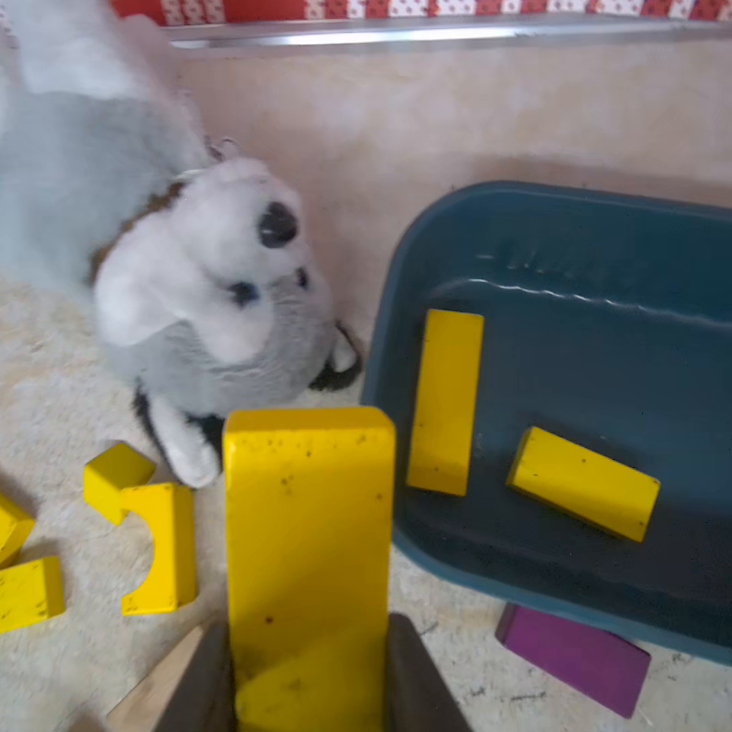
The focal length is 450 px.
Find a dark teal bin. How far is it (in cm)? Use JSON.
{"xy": [670, 373], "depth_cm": 23.7}
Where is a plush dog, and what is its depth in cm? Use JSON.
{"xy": [143, 244], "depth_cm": 18.7}
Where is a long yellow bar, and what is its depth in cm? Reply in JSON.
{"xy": [308, 535], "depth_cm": 7.9}
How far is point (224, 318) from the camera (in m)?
0.190
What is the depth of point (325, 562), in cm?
8.0
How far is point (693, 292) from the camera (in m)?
0.230
